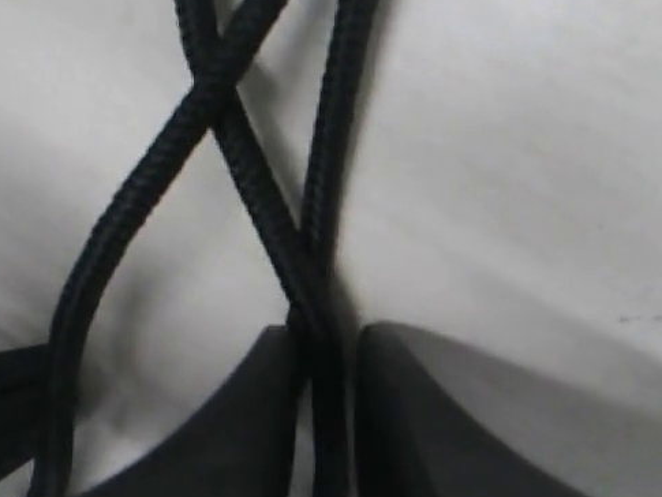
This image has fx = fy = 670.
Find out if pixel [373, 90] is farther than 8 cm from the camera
yes
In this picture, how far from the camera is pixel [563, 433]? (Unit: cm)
12 cm
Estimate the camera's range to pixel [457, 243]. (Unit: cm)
12 cm
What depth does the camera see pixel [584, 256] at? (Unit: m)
0.11 m
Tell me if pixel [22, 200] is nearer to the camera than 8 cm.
no
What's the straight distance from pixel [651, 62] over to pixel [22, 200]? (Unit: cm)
13 cm
